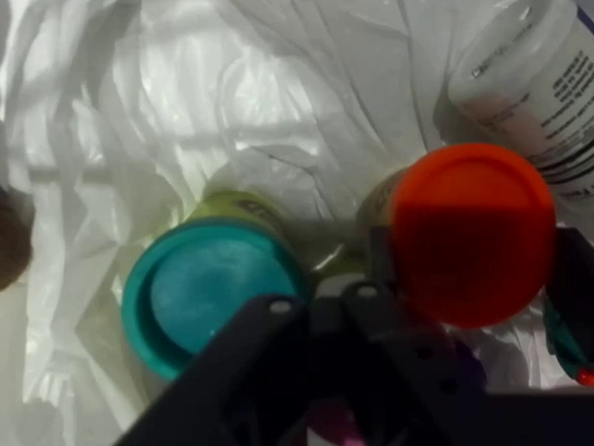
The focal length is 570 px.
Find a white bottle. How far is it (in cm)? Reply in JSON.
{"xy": [577, 119], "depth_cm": 16.2}
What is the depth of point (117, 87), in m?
0.18
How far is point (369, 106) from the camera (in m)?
0.20
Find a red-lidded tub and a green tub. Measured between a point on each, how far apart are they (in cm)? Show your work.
Red-lidded tub: pixel (473, 212), depth ≈ 15.7 cm
Green tub: pixel (206, 289), depth ≈ 15.5 cm
Offset in the image plane ≈ 7.6 cm
Depth offset = 15.7 − 15.5 = 0.2 cm
Distance = √(offset in the image plane² + depth offset²) = √(7.6² + 0.2²) = 7.6 cm
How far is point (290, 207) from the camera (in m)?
0.20
